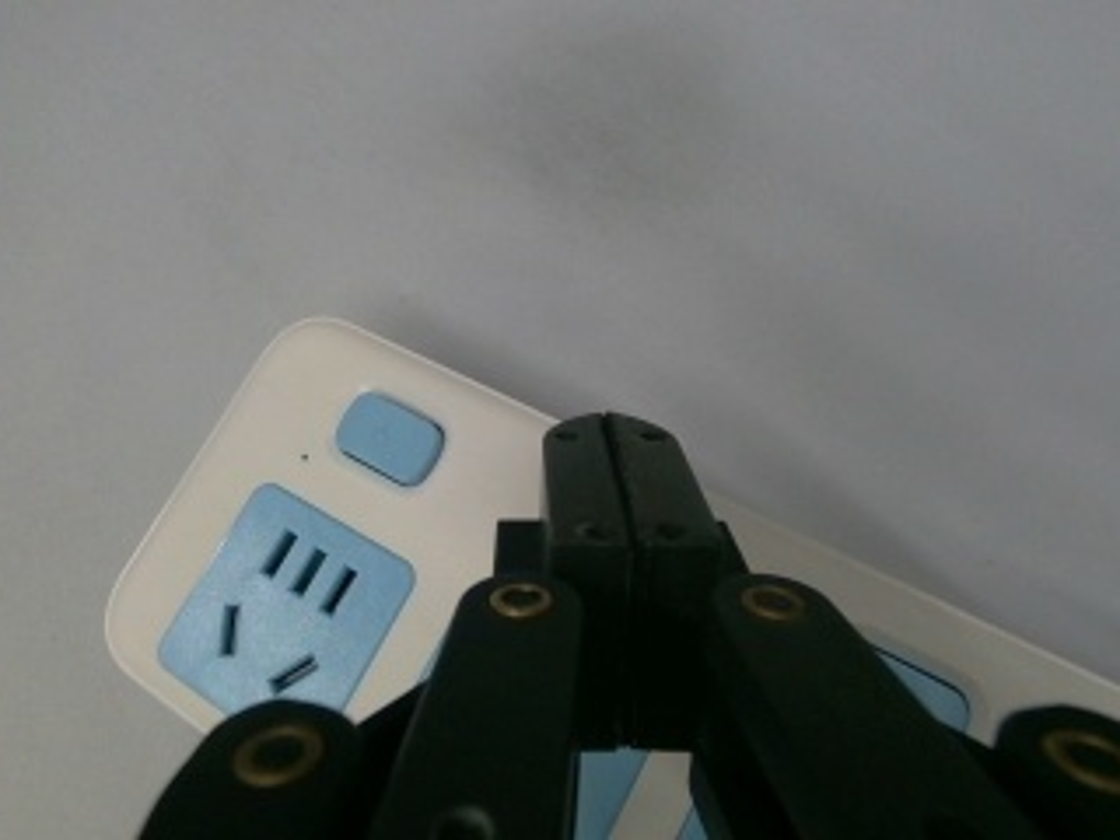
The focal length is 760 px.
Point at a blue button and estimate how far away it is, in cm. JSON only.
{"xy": [386, 435], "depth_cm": 12.7}
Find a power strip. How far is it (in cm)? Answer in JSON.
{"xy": [316, 551], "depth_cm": 12.4}
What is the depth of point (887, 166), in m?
0.154
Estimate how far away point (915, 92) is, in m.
0.158
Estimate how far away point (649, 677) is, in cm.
6.9
